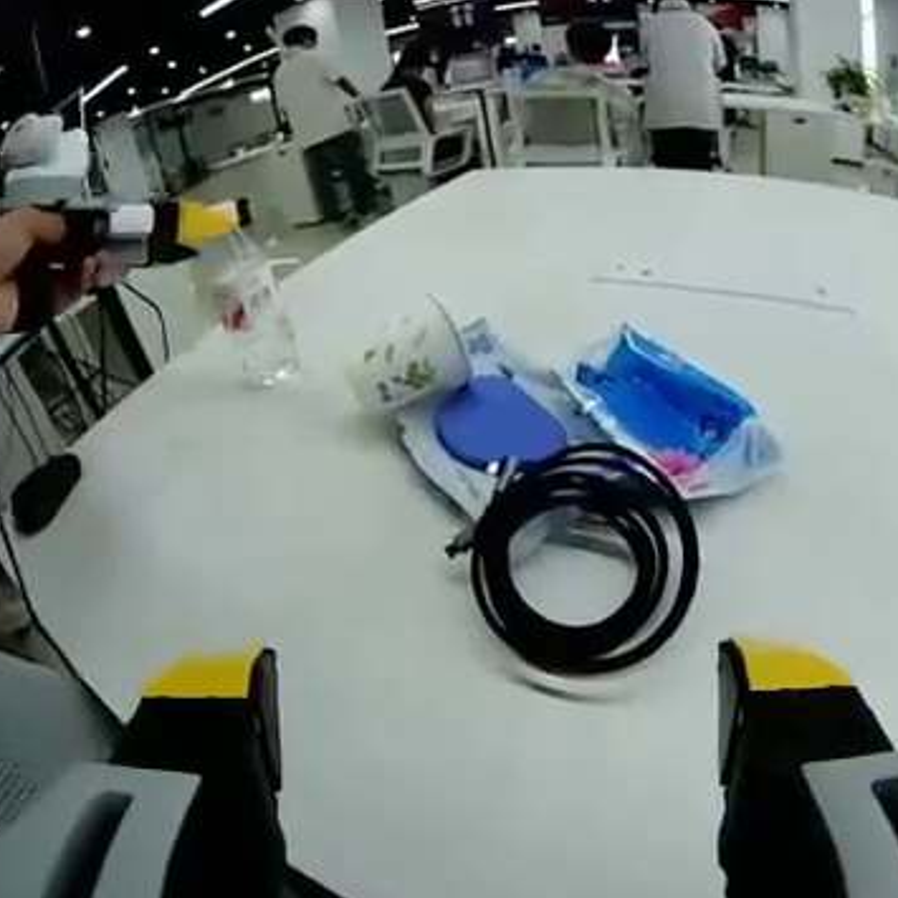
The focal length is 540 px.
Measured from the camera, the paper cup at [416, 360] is 366 mm away.
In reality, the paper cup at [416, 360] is 77 mm wide.
